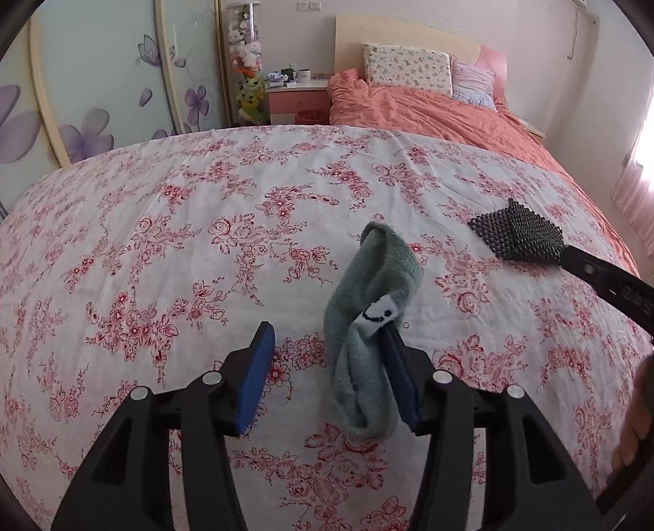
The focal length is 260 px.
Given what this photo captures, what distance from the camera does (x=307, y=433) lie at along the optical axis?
97 millimetres

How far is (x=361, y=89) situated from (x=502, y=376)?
161.2 centimetres

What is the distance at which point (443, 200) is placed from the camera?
0.666 ft

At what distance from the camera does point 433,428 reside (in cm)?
6.0

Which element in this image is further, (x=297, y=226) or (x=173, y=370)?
(x=297, y=226)

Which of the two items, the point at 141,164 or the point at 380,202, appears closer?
the point at 380,202

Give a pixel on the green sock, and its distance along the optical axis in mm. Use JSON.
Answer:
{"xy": [371, 321], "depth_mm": 108}

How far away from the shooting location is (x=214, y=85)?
1451 mm

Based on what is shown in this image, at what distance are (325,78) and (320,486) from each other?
2.161 metres

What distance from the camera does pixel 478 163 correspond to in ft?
0.852

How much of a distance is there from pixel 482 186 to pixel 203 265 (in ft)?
0.870

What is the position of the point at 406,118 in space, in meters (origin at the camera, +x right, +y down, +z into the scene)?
(0.371, -0.687, 1.033)

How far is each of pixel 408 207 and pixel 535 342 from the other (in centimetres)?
13.9

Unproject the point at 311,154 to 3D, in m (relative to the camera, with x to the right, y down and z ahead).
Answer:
(-0.016, -0.111, 0.243)

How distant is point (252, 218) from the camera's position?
181 millimetres

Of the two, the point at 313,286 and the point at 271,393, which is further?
the point at 313,286

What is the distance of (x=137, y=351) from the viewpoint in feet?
0.369

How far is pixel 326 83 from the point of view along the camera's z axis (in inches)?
59.38
